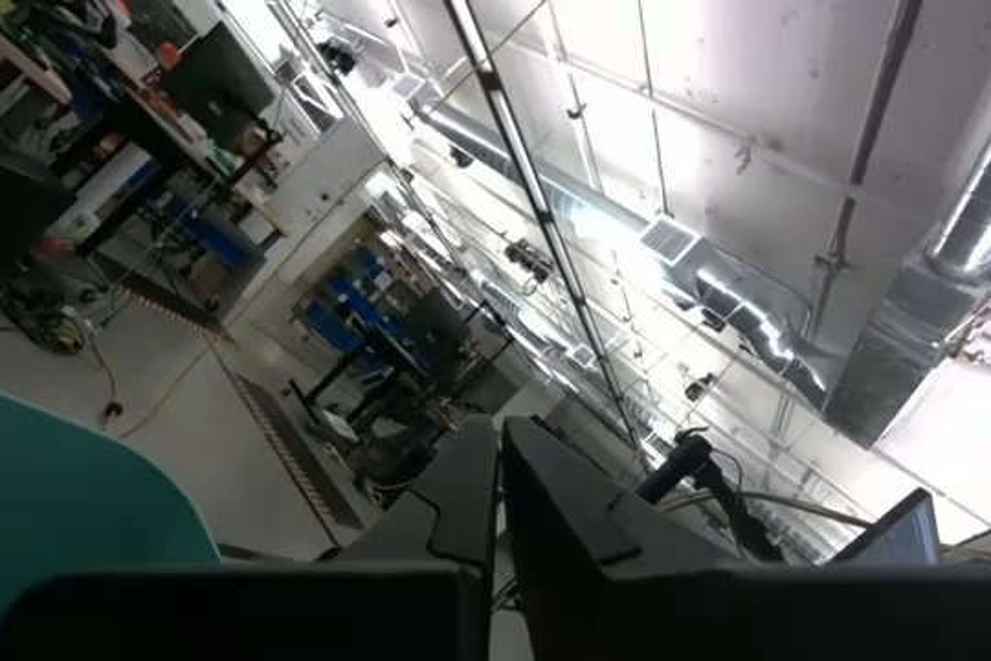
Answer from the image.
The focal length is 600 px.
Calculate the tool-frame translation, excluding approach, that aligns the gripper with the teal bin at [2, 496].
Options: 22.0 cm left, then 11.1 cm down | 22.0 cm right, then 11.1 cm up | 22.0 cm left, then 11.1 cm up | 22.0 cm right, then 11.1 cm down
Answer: 22.0 cm left, then 11.1 cm down
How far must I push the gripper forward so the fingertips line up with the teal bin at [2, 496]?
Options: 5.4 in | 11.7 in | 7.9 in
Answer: 5.4 in
